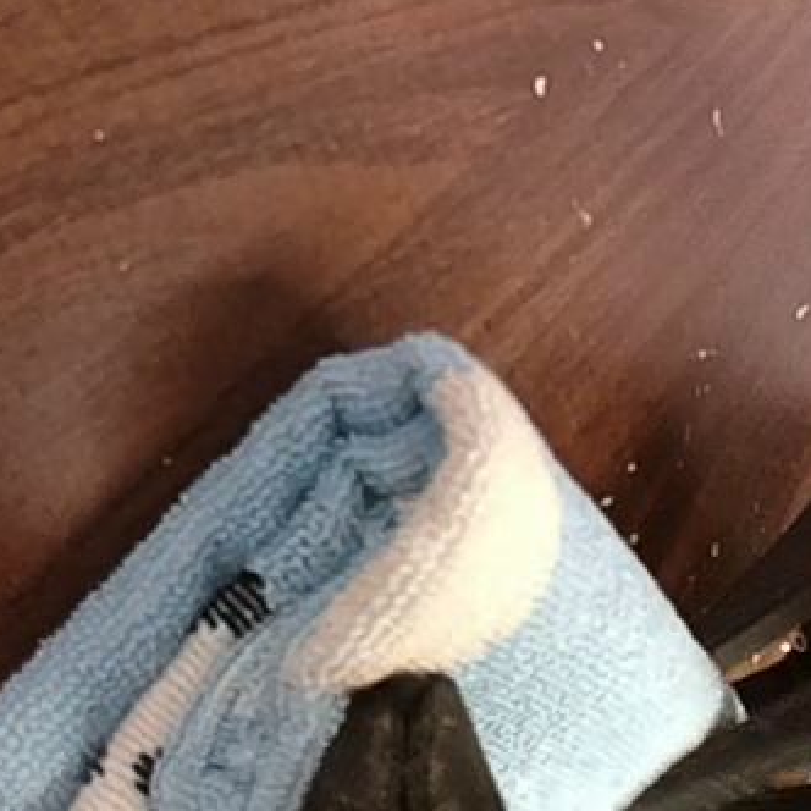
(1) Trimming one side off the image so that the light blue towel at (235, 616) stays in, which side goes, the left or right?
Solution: right
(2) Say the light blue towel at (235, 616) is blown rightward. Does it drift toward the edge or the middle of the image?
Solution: the middle
